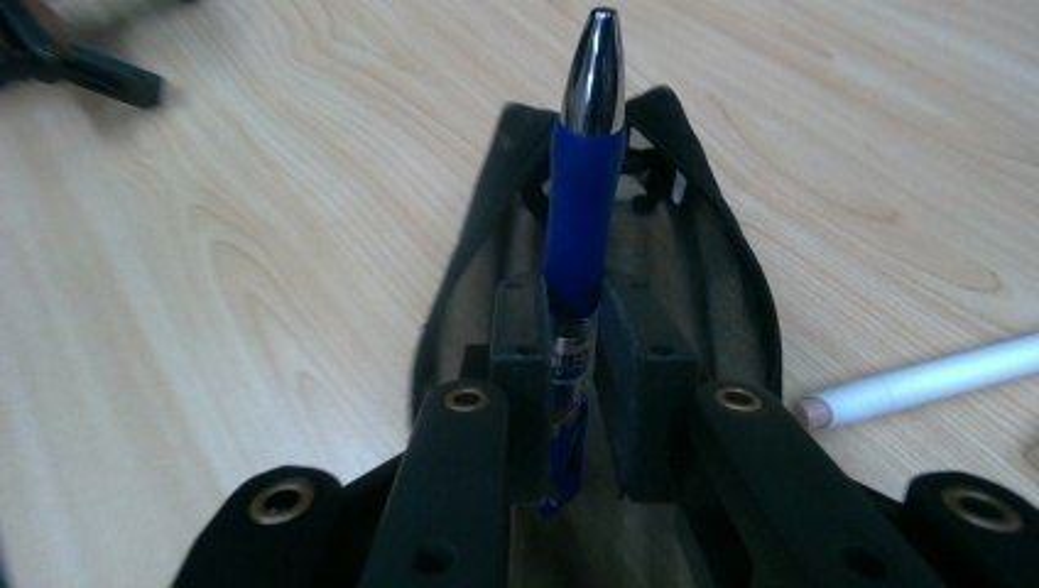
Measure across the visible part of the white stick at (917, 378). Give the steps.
True size ≈ 1.3 cm
Endpoints: (914, 365), (924, 403)
Size in the image = √((924 - 914)² + (403 - 365)²) = 39 px
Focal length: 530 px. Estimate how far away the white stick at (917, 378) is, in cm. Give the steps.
Depth = focal length × true size / size in the image = 530 × 1.3 / 39 = 17.7 cm
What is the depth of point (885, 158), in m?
0.229
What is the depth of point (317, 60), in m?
0.305
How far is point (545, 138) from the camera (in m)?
0.169
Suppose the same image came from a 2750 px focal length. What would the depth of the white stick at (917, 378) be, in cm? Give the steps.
Depth = focal length × true size / size in the image = 2750 × 1.3 / 39 = 91.7 cm
